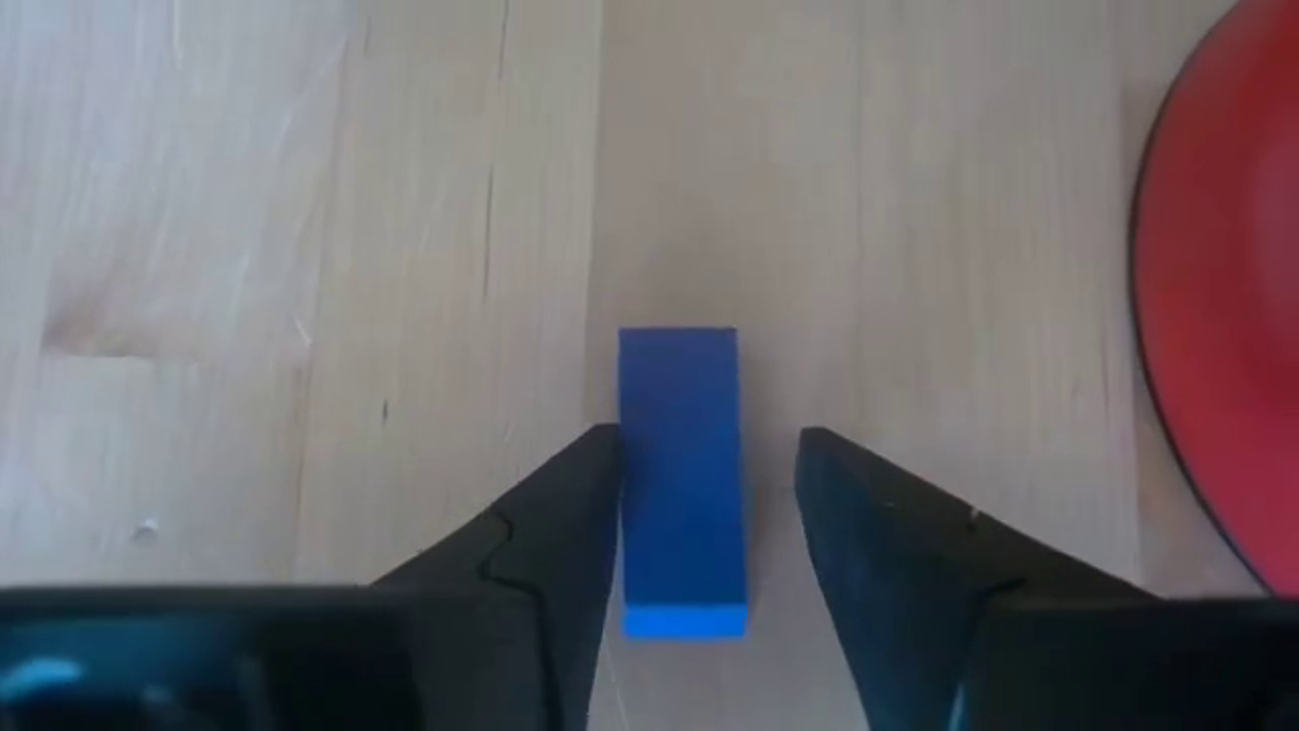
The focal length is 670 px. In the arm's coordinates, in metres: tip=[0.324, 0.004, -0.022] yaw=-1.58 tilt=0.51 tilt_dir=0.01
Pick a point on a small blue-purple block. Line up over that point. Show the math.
Small blue-purple block: pixel (680, 478)
Spot straight below the gripper: (708, 477)
Gap right in the image ≈ -0.005 m
Gap up in the image ≈ 0.000 m
Image right, in the arm's axes = (cos(yaw), sin(yaw)) = (cos(-1.58), sin(-1.58)) = (-0.009, -1.000)
Image up, in the arm's axes = (-sin(yaw), cos(yaw)) = (1.000, -0.009)
Move = gap right * image right + gap up * image up = -0.005 * (-0.009, -1.000) + 0.000 * (1.000, -0.009) = (0.000, 0.005) m
Goal = tip + move = (0.324, 0.004) + (0.000, 0.005) = (0.324, 0.009) m
Distance to move = sqrt(0.000^2 + 0.005^2) = 0.005 m
Lined up to begin with (within 0.02 m)? 0.005 < 0.02, so yes
